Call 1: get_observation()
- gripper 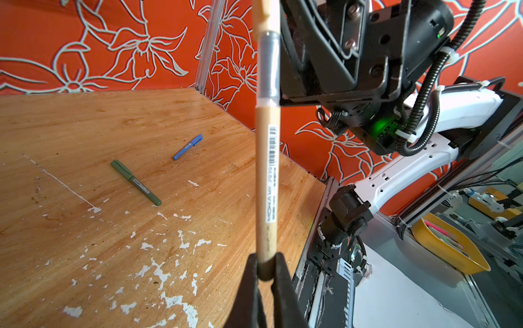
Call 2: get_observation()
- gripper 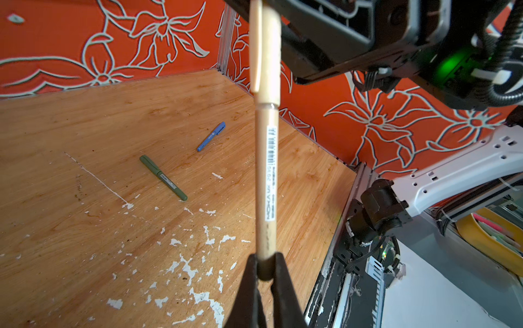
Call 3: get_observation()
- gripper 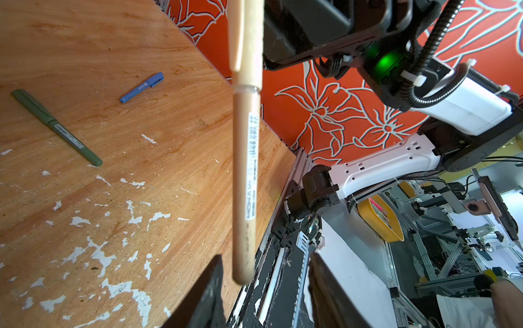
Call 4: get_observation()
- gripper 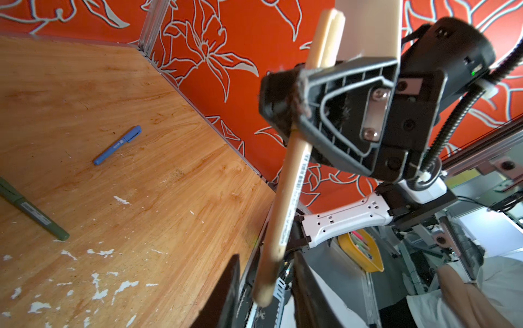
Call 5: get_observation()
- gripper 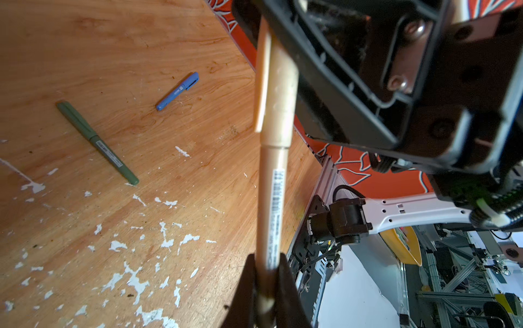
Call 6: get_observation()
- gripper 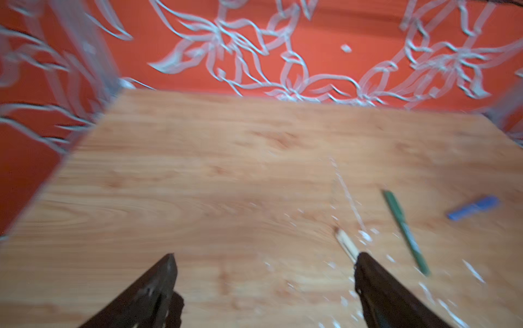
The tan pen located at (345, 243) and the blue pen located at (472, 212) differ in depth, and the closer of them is the tan pen.
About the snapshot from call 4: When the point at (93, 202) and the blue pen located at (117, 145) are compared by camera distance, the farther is the blue pen located at (117, 145).
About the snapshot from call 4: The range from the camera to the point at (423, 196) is 33.5 cm.
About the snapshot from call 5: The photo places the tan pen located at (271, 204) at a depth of 7.5 cm.
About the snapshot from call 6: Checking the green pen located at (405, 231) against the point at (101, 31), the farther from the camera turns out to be the point at (101, 31).
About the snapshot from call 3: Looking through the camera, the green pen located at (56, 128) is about 25.8 cm away.
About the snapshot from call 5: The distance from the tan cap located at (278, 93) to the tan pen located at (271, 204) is 4.1 cm.
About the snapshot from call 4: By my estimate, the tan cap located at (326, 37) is 7.9 cm from the camera.
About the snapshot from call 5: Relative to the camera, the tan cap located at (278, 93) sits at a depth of 7.0 cm.
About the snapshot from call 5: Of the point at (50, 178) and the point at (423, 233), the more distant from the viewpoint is the point at (423, 233).
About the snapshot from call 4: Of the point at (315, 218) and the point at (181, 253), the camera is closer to the point at (181, 253).
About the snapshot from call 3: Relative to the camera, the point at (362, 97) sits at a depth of 60.7 cm.
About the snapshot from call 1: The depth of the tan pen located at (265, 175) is 8.7 cm.
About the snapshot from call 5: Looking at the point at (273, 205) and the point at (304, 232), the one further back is the point at (304, 232).
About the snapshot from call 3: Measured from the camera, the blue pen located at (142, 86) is 39.2 cm away.
